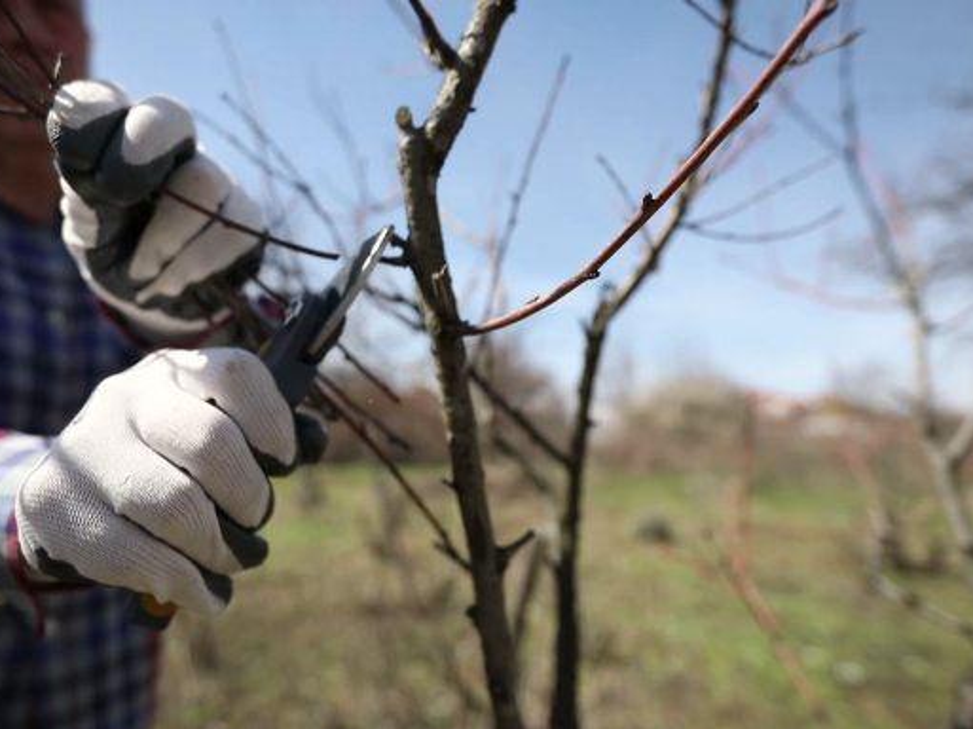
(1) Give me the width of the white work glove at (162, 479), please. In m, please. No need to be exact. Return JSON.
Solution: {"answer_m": 0.12}
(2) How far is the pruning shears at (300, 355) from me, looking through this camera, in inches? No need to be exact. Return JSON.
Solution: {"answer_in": 13}
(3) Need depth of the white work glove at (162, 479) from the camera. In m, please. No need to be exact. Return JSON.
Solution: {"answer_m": 0.31}
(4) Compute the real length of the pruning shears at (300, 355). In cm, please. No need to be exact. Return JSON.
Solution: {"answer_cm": 20}
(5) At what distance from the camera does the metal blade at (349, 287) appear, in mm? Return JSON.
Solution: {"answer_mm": 320}
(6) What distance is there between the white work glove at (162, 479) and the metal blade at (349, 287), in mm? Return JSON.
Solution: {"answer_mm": 107}
